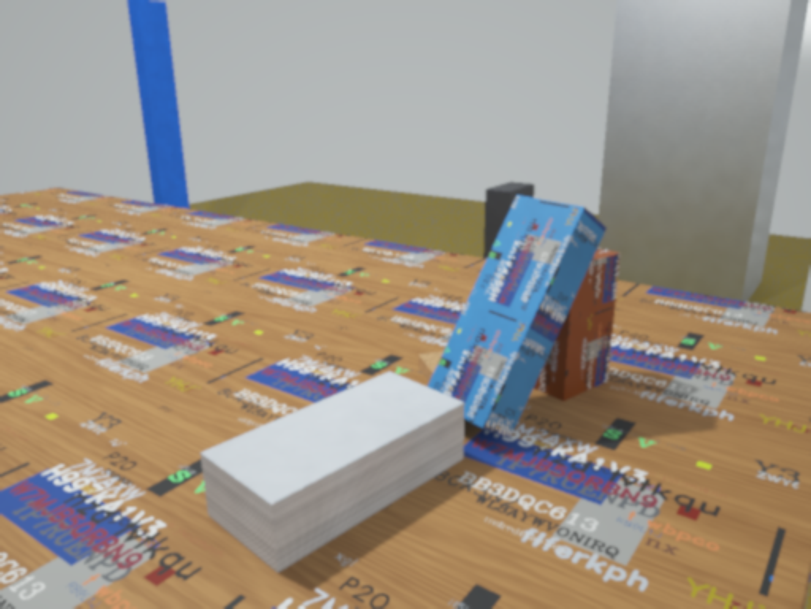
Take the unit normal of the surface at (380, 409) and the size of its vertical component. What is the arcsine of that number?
90 degrees
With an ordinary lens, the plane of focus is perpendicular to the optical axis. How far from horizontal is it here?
71 degrees
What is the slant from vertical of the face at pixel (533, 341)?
1 degree
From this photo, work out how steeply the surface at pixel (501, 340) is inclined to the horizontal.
56 degrees
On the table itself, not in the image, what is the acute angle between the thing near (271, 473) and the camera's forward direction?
45 degrees
